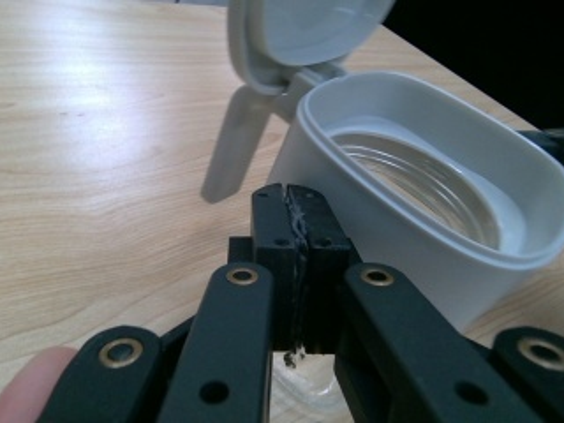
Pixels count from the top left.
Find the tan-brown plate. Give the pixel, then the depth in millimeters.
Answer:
This photo doesn't show any tan-brown plate.
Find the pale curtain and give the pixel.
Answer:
This photo doesn't show any pale curtain.
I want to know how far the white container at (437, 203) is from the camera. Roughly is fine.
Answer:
151 mm
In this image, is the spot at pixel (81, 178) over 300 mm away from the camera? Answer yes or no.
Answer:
No
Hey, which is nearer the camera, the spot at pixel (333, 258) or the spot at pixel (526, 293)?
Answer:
The spot at pixel (333, 258)
